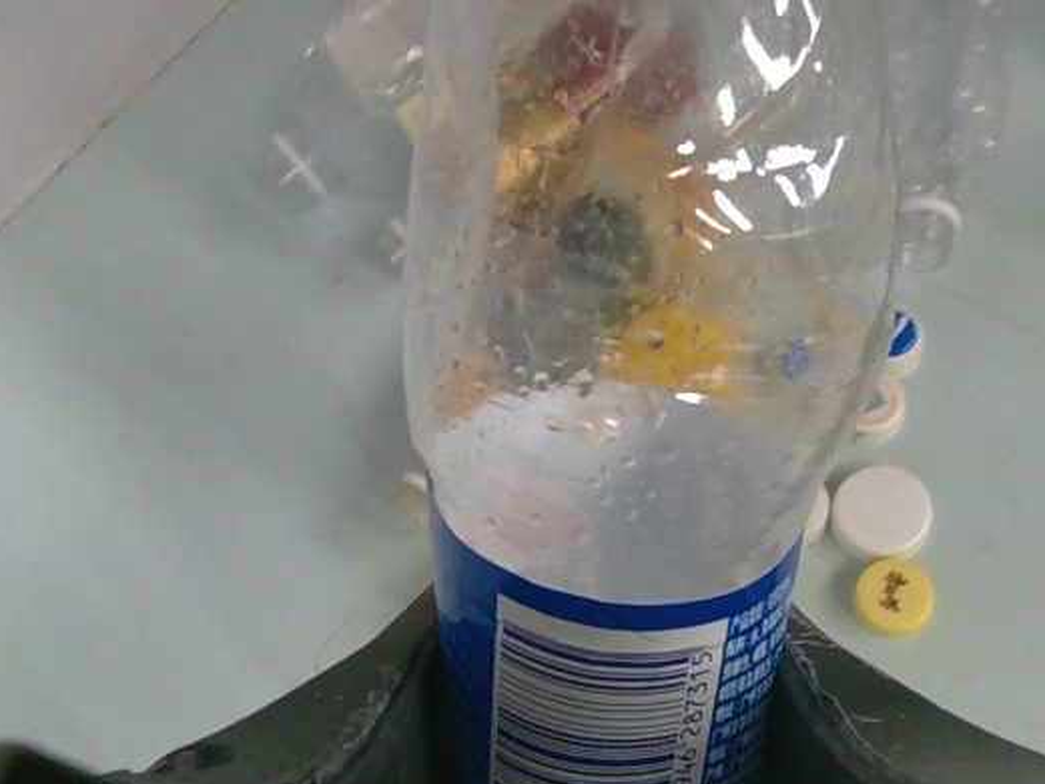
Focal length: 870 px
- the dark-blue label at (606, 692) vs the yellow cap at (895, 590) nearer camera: dark-blue label
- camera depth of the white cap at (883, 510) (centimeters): 35.0
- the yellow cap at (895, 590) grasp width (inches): 1.2
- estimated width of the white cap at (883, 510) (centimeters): 3.9
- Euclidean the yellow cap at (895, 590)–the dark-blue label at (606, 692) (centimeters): 28.0
